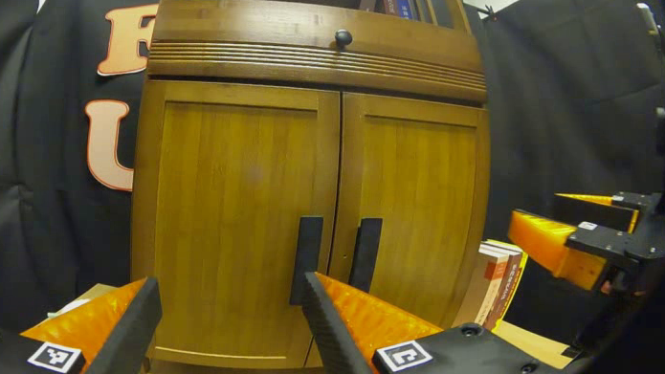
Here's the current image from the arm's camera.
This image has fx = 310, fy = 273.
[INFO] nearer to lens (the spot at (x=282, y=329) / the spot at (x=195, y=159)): the spot at (x=195, y=159)
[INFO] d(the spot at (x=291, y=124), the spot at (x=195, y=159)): 14 cm
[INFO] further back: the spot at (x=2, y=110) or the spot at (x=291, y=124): the spot at (x=2, y=110)
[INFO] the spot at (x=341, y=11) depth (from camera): 42 cm
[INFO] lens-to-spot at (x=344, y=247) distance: 44 cm
